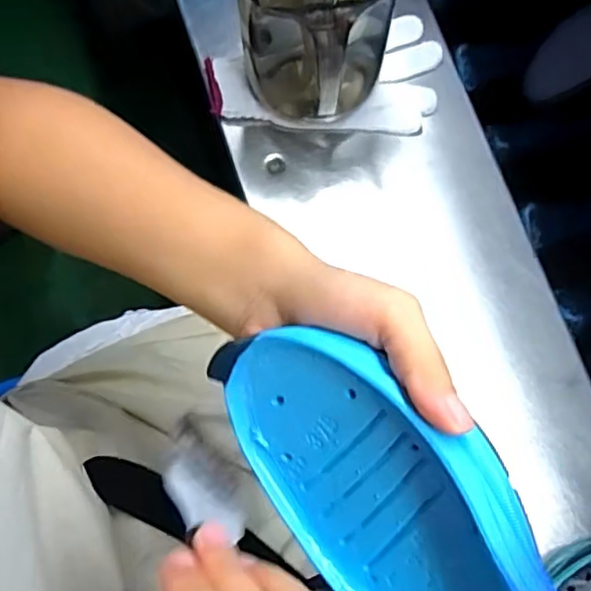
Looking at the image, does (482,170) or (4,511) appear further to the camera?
(482,170)

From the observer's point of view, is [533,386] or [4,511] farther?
[533,386]

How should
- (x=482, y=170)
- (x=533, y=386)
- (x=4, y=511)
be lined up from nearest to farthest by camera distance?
(x=4, y=511) < (x=533, y=386) < (x=482, y=170)

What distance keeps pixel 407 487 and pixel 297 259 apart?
103 mm

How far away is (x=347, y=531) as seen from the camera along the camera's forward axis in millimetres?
260

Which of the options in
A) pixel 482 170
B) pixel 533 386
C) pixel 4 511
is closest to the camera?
pixel 4 511

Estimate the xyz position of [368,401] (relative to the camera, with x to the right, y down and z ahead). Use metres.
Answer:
(0.029, 0.043, 0.237)

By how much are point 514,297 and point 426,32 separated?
28.8cm

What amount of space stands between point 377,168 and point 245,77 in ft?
0.50

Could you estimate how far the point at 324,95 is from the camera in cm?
56.6

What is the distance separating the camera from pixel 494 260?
0.57 meters

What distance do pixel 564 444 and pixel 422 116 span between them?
0.33 metres

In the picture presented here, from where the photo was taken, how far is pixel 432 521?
0.23m

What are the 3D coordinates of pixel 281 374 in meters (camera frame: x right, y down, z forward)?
(-0.005, 0.034, 0.254)

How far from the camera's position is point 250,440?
0.883 ft

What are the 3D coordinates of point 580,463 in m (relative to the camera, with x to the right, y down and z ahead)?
(0.246, 0.147, 0.508)

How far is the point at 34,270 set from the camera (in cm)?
130.0

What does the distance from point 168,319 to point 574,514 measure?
1.321 ft

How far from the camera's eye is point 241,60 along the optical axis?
2.041ft

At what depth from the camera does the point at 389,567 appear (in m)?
0.25

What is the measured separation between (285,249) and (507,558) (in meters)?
0.15

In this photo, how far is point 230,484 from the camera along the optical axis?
0.846 feet
